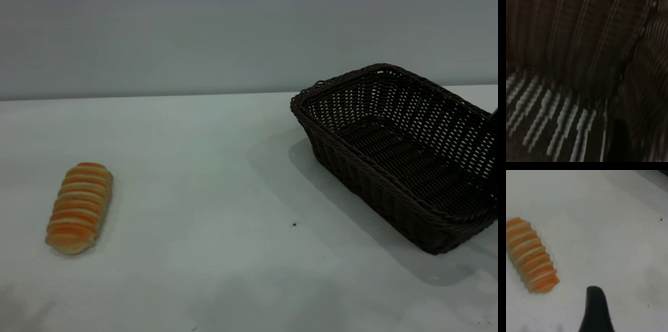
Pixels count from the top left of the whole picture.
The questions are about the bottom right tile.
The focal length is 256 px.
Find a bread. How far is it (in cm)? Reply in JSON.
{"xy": [528, 254], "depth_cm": 43.9}
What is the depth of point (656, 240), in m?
0.52
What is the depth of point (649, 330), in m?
0.46
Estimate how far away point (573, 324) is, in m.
0.45
